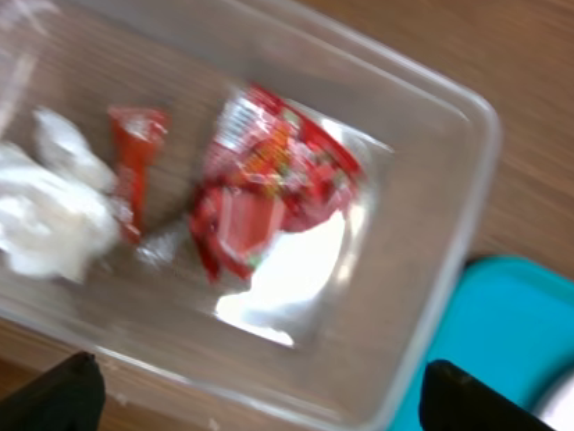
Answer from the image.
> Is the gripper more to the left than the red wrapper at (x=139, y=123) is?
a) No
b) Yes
a
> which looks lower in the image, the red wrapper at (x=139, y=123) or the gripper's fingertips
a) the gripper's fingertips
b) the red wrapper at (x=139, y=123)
a
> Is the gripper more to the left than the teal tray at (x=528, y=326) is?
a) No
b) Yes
b
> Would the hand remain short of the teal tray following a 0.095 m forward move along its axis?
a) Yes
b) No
a
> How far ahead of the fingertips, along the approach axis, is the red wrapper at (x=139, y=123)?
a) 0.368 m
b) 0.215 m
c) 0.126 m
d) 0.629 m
b
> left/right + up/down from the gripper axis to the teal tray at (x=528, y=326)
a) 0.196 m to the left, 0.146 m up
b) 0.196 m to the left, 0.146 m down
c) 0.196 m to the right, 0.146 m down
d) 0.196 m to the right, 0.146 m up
c
